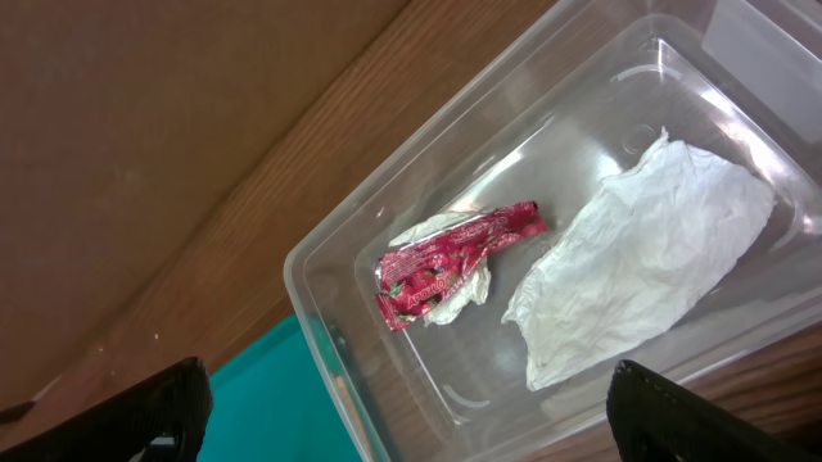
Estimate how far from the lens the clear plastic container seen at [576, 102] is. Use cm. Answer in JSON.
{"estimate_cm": 30.9}
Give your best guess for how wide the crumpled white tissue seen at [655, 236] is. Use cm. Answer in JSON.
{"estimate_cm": 9.0}
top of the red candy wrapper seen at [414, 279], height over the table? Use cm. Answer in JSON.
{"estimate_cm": 6.3}
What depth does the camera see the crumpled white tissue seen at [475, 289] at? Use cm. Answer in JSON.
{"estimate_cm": 31.4}
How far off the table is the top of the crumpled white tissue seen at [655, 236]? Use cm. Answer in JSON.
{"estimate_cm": 3.3}
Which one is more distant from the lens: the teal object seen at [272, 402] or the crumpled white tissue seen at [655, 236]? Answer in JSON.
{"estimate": "teal object"}
